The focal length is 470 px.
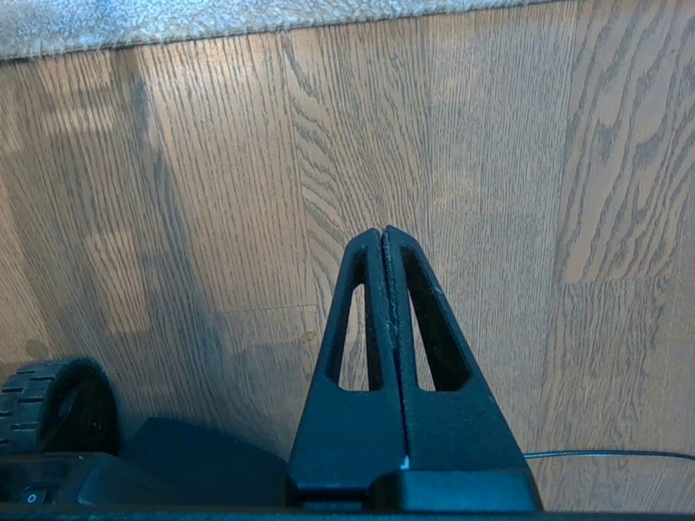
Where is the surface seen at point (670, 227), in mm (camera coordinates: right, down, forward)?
(323, -33, 468)

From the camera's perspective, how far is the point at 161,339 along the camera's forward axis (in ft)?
1.720

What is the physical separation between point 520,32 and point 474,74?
0.160 feet

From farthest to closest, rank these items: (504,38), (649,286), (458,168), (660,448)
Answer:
(660,448) → (649,286) → (458,168) → (504,38)

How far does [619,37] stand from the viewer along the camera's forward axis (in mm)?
400

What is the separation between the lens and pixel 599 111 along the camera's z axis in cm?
42.3

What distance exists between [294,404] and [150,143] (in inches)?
12.92

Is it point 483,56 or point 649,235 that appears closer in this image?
point 483,56

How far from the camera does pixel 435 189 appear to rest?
451 mm

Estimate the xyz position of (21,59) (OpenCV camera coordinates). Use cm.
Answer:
(-28.9, -17.8, 40.9)

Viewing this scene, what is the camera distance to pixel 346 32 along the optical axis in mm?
399

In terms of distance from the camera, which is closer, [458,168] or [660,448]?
[458,168]

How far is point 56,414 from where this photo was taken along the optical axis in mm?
449

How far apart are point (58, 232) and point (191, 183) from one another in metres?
0.153

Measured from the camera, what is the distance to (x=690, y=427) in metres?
0.569

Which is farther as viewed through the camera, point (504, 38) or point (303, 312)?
point (303, 312)

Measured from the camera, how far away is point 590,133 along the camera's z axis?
1.412 ft

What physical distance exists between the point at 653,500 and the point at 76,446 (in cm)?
70.5

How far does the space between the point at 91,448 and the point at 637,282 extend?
60.8cm

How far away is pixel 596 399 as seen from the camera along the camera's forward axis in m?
0.545

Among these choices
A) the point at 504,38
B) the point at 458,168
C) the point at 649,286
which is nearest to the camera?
the point at 504,38

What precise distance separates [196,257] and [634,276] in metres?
0.457

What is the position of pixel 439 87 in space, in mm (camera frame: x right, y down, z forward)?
(81, -153, 416)
